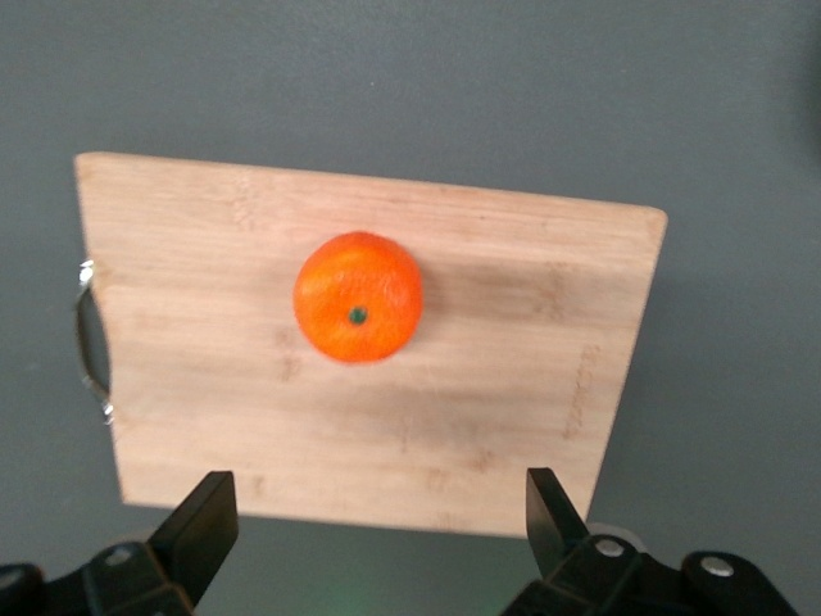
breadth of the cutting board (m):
0.326
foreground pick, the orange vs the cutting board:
orange
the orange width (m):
0.065
